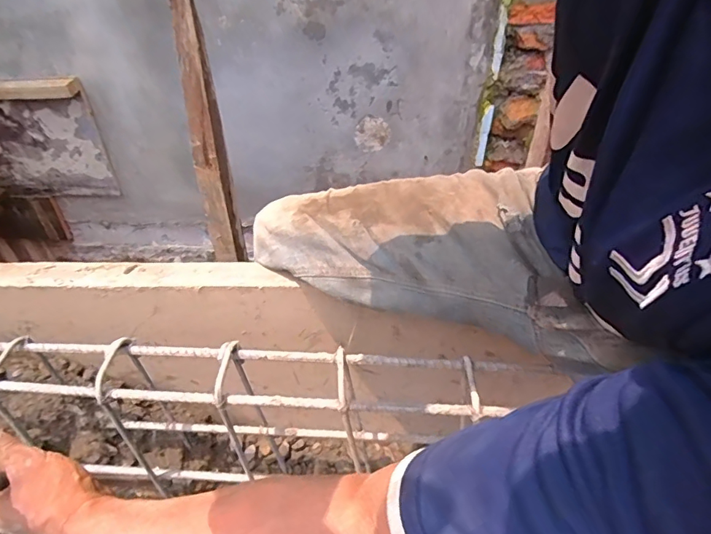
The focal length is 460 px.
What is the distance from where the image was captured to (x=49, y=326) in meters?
0.633

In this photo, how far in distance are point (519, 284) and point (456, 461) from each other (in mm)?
245

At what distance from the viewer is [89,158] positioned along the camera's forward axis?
54.87 inches

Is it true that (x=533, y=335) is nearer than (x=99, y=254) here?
Yes

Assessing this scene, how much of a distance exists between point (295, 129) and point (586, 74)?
1183 millimetres

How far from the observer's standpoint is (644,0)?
0.656ft

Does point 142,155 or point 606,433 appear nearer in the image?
point 606,433

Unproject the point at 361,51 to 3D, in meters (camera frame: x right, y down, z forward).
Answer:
(0.010, -0.561, 1.215)

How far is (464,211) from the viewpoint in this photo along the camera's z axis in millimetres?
506

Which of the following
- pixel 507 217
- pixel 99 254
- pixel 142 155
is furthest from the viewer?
pixel 99 254

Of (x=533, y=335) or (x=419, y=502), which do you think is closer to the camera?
(x=419, y=502)

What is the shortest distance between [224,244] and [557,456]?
76.7 cm

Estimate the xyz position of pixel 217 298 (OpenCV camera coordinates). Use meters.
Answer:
(-0.186, 0.042, 0.605)

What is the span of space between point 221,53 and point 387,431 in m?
1.055

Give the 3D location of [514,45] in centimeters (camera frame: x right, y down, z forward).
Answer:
(39.1, -55.4, 120.9)

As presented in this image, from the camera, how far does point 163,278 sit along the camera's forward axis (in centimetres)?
60.4

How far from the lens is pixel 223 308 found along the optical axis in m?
0.617

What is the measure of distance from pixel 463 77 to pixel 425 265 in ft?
3.052

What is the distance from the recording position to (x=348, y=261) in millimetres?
550

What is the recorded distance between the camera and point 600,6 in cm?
22.4

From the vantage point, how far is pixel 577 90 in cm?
26.9

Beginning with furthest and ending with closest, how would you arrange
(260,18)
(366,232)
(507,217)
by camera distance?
(260,18)
(366,232)
(507,217)

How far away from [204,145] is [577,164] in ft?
1.985
